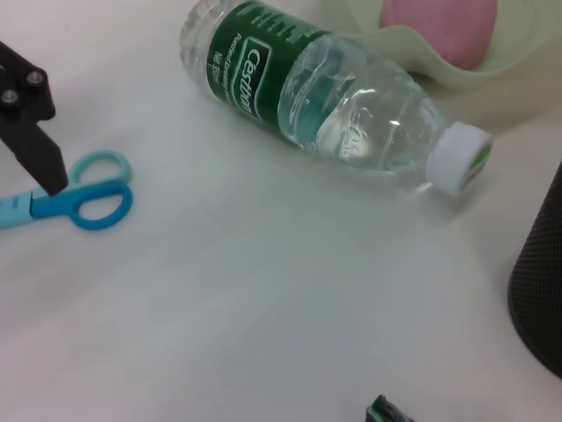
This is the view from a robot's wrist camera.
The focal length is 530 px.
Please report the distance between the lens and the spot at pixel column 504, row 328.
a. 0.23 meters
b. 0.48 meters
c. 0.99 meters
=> a
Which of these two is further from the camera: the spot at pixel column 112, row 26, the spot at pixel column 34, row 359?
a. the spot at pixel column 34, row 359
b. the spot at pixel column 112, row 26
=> b
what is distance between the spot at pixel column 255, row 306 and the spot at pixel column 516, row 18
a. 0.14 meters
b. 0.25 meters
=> b
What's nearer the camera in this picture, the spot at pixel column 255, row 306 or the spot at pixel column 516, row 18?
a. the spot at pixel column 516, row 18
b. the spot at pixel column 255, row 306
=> b
